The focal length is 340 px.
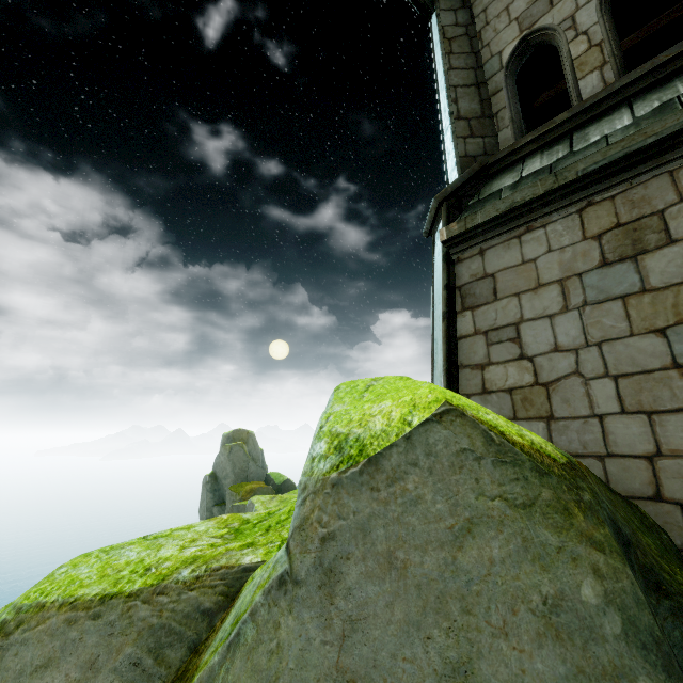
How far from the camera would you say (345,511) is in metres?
1.58

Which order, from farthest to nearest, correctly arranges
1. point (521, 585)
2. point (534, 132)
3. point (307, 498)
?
point (534, 132), point (307, 498), point (521, 585)

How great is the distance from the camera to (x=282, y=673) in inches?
53.3

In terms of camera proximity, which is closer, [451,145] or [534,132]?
[534,132]

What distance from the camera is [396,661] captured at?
1.34 metres

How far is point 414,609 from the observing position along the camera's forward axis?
1.40 meters

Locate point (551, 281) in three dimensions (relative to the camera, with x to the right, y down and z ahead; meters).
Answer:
(2.29, -0.66, 3.72)

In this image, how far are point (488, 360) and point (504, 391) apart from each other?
0.41 m

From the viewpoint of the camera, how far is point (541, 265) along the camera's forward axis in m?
3.83

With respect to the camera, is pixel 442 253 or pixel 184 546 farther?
pixel 442 253

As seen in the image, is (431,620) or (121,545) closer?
(431,620)

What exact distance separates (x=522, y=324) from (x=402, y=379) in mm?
1988

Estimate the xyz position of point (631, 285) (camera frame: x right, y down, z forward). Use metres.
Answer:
(2.70, -0.52, 3.18)

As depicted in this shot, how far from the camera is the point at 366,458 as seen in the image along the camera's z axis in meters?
1.68

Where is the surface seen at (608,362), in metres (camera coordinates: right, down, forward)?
(2.50, 0.19, 3.20)

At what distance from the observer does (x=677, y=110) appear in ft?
10.6

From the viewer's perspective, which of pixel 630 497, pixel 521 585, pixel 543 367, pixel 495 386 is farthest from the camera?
pixel 495 386

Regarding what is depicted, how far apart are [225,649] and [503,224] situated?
15.1 feet

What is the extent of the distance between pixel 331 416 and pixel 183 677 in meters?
1.44

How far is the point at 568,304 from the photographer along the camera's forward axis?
139 inches

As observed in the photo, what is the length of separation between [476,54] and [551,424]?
19.9 feet

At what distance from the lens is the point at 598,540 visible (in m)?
1.43

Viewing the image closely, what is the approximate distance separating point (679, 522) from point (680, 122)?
3355mm
